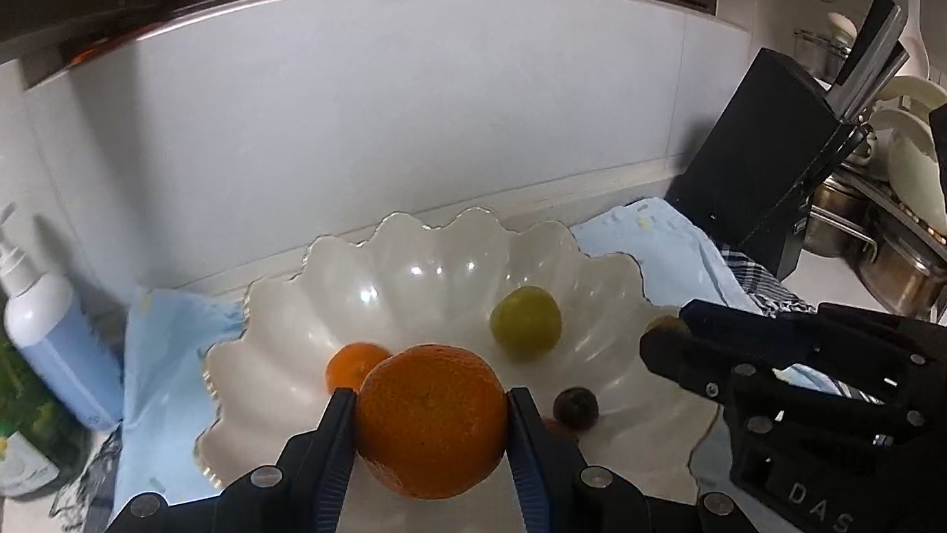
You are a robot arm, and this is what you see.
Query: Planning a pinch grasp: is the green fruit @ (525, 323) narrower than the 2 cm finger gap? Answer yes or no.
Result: no
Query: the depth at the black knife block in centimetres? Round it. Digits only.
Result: 28
